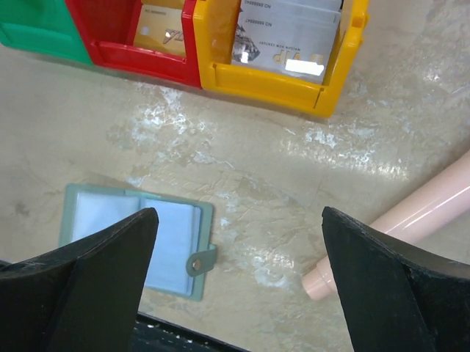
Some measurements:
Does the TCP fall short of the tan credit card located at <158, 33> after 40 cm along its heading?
no

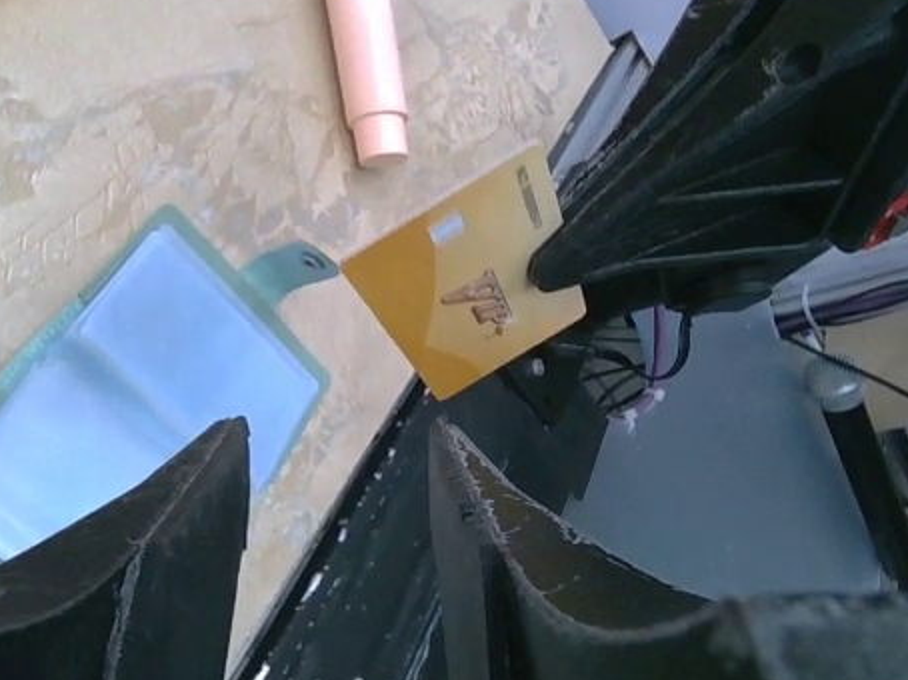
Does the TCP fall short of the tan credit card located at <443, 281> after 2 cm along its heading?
yes

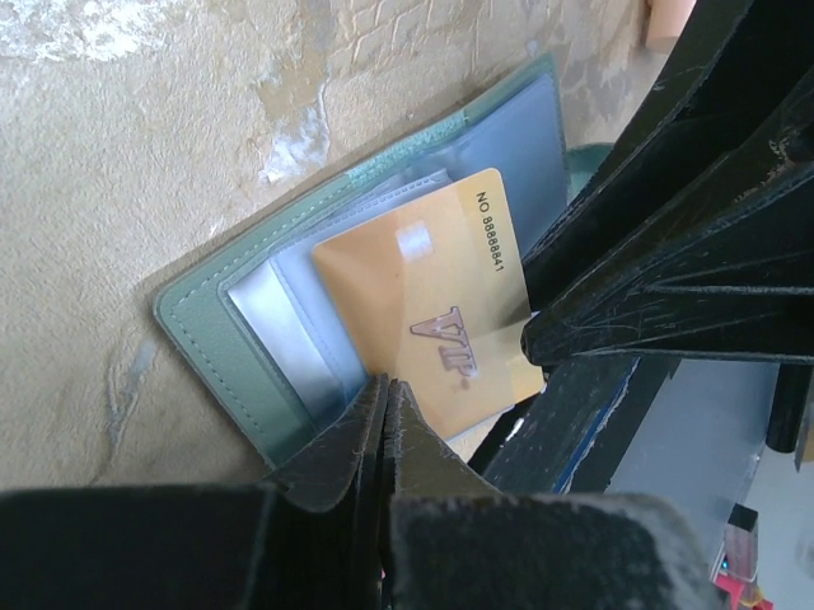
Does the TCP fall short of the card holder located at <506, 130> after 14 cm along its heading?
no

